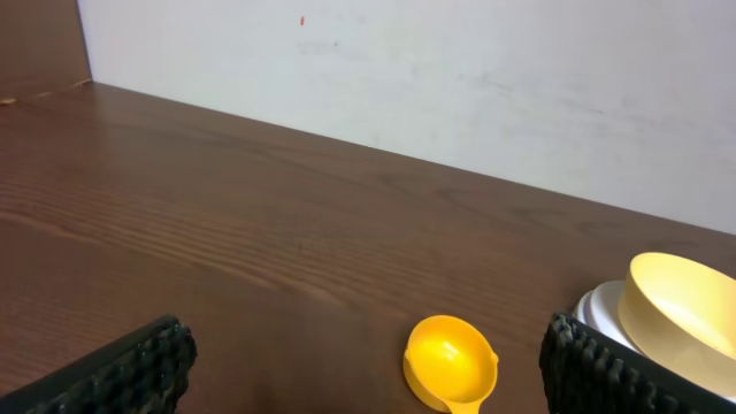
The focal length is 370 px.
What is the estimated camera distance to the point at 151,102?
59.6 cm

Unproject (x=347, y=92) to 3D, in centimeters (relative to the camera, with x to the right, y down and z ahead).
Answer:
(-3.6, -17.7, 57.5)

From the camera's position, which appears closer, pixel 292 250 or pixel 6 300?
pixel 6 300

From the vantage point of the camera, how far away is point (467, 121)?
57.5cm

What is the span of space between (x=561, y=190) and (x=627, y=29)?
0.244 m

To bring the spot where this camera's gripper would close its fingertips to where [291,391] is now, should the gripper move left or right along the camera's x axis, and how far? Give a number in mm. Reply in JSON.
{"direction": "left", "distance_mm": 52}

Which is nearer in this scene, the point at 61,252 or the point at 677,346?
the point at 677,346

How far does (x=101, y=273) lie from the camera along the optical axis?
29.6 centimetres

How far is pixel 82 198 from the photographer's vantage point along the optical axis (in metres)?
0.367

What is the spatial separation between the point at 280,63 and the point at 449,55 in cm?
25.2

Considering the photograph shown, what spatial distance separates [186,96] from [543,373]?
0.659 m

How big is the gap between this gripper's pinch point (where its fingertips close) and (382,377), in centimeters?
19.3

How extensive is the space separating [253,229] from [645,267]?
36.5 cm

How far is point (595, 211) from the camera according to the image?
1.893 feet

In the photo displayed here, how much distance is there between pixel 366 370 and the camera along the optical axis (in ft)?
0.885

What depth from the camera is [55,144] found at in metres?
0.440

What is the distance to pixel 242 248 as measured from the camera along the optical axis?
0.351m

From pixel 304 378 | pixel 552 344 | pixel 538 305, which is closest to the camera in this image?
pixel 552 344

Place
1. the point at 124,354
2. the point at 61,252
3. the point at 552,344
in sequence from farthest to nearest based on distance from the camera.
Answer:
the point at 61,252 → the point at 552,344 → the point at 124,354

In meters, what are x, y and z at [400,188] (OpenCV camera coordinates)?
(0.041, -0.027, 0.516)

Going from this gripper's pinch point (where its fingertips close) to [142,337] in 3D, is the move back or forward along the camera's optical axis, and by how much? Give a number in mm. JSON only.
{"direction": "back", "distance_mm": 17}

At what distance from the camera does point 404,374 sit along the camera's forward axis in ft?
0.895

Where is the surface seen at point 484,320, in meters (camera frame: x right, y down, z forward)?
(0.102, 0.101, 0.335)

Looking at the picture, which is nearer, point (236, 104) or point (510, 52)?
point (510, 52)

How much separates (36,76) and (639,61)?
84.5 cm

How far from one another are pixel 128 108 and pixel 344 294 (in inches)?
18.63

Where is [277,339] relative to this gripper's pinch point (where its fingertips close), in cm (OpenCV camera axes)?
(-6.8, 6.4, 18.1)
